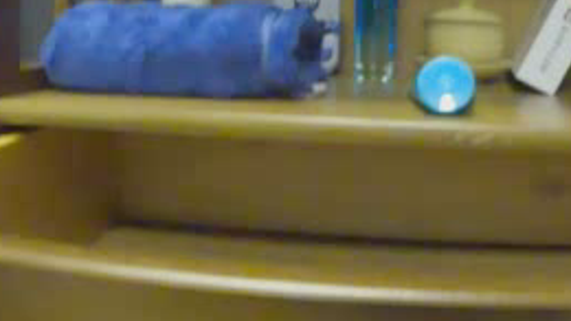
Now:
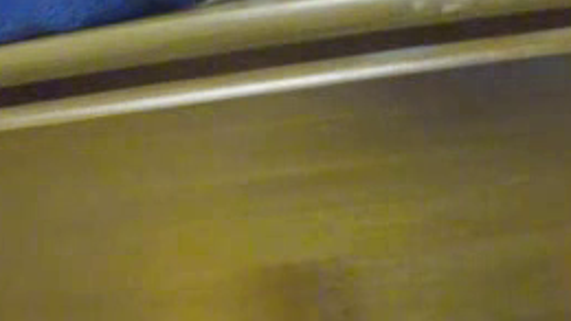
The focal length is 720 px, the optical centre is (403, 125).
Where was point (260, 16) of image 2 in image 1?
[349, 124]
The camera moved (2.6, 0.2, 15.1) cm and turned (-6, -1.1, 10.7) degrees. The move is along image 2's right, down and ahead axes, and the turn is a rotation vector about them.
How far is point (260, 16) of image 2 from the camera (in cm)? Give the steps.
In image 1: (349, 124)
Lens distortion: too large to triangulate
Depth by eye ~ 21.6 cm
